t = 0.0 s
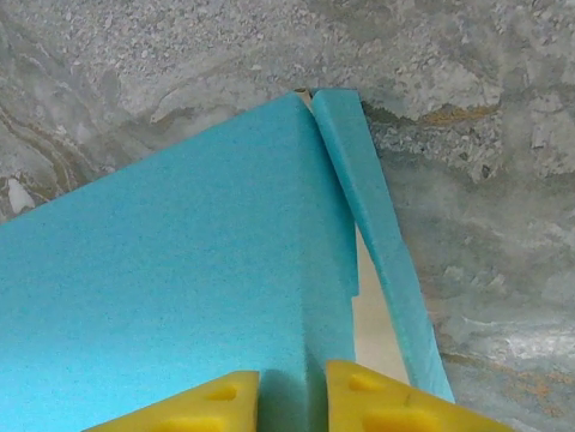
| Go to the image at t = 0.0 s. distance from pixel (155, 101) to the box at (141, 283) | 7.6 cm |
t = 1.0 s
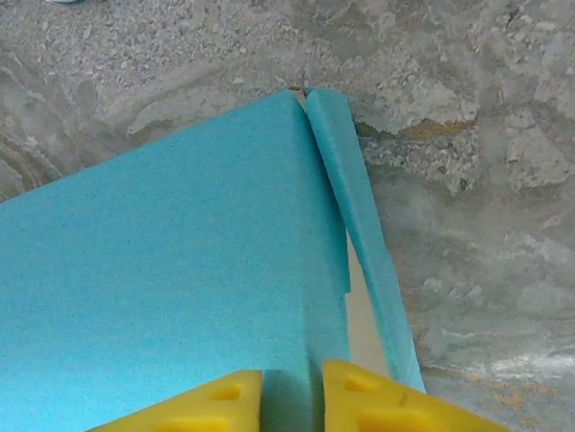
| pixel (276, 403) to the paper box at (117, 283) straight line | 6.2 cm |
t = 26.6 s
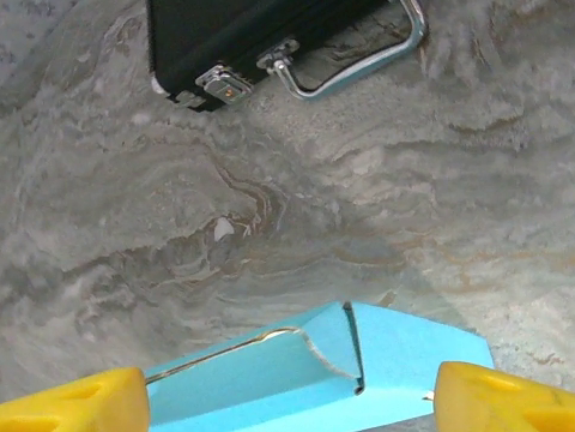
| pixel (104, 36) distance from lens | 55.8 cm |
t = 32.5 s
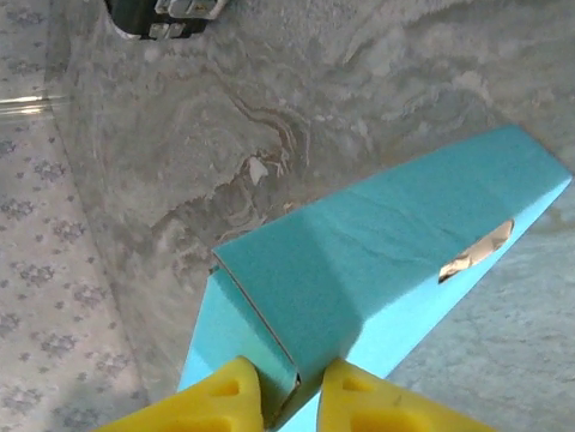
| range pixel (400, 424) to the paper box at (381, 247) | 3.9 cm |
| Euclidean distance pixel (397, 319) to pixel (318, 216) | 2.9 cm |
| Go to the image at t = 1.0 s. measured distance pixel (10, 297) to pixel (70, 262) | 2.9 cm |
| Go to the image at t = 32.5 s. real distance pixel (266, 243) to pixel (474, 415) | 17.3 cm |
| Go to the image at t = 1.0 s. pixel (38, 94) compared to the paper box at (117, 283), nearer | the paper box at (117, 283) |
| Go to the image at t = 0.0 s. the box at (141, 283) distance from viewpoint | 12.8 cm |
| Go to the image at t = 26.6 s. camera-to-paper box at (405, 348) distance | 16.4 cm |
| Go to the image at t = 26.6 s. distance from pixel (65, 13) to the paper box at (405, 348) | 68.4 cm |
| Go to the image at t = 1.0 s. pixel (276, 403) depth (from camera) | 9.1 cm |
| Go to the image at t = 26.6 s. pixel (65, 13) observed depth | 64.8 cm |
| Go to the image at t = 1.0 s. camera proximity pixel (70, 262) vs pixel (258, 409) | pixel (258, 409) |
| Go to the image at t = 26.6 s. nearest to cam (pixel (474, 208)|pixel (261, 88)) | pixel (474, 208) |
